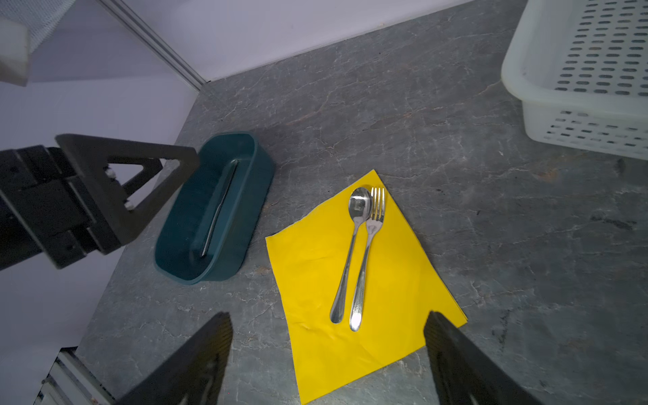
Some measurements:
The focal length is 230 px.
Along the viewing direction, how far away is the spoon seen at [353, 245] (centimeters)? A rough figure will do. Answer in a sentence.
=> The spoon seen at [353, 245] has a depth from the camera of 30 centimetres.
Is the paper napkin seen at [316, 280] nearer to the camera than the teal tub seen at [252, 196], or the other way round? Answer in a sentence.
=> When the teal tub seen at [252, 196] and the paper napkin seen at [316, 280] are compared by distance to the camera, the closer is the paper napkin.
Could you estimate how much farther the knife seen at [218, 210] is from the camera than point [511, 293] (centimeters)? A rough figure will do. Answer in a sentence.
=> Relative to the camera, the knife seen at [218, 210] is deeper than point [511, 293] by 23 centimetres.
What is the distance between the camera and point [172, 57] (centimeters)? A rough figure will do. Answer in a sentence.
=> The camera sees point [172, 57] at a depth of 67 centimetres.
